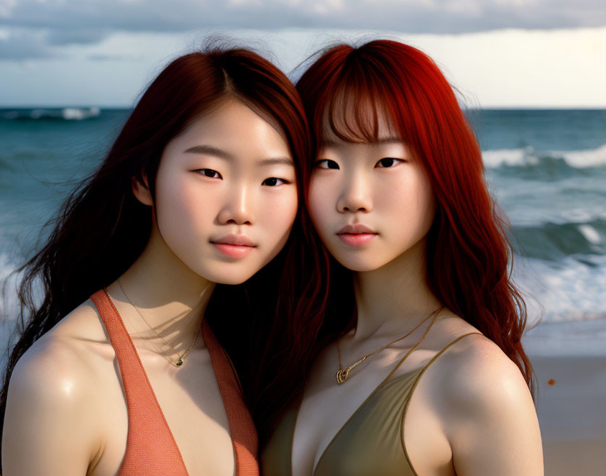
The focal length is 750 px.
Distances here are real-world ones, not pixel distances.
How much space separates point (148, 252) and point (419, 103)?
3.46 ft

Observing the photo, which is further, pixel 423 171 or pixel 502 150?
pixel 502 150

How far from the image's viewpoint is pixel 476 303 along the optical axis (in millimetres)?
2609

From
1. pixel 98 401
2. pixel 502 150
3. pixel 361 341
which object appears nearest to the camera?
pixel 98 401

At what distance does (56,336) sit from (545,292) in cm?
742

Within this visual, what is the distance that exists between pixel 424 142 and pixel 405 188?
6.3 inches

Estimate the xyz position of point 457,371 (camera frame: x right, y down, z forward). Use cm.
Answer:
(48, 41, 232)

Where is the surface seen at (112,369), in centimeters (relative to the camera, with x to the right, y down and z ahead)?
(-60, 42, 236)

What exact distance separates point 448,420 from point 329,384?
1.76ft

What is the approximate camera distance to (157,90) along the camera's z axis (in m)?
2.44

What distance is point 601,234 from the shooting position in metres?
12.8

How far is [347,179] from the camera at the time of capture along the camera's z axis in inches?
95.0

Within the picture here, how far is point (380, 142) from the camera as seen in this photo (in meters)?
2.39

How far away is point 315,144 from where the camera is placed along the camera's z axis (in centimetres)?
247

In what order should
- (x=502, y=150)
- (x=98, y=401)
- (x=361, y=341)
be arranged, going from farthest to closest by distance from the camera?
(x=502, y=150) > (x=361, y=341) > (x=98, y=401)

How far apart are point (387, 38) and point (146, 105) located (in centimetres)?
90

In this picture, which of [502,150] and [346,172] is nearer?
[346,172]

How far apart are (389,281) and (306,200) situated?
46 cm

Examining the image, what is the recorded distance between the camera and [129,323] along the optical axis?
2.53 m

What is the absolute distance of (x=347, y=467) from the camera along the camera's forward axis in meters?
2.35

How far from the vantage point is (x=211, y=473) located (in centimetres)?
246

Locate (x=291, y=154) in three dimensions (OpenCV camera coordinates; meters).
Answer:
(-0.04, -0.27, 2.44)
